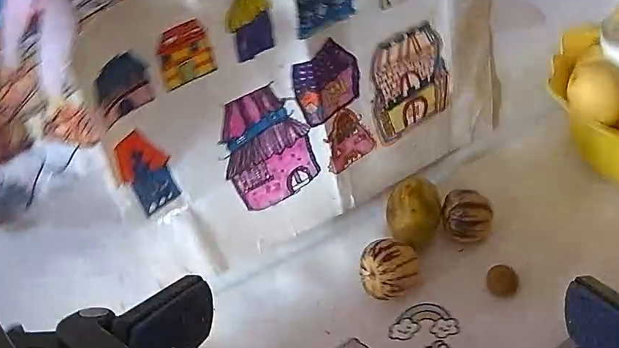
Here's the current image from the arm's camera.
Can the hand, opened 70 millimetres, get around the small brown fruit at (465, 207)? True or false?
true

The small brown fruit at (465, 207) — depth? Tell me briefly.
I'd estimate 482 millimetres.

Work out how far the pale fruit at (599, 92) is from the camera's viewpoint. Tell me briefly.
The pale fruit at (599, 92) sits about 442 millimetres away.

